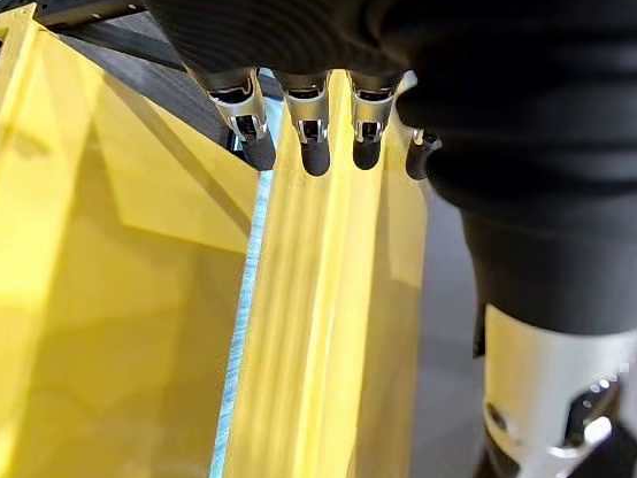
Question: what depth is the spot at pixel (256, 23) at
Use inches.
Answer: 2.8 in

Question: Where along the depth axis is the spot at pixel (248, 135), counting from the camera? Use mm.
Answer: 132 mm

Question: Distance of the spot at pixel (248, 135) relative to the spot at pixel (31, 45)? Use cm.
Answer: 35.9 cm

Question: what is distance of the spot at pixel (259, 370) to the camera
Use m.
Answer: 0.170 m

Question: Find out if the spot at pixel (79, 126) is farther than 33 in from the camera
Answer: No

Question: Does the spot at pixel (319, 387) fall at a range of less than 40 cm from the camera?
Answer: Yes

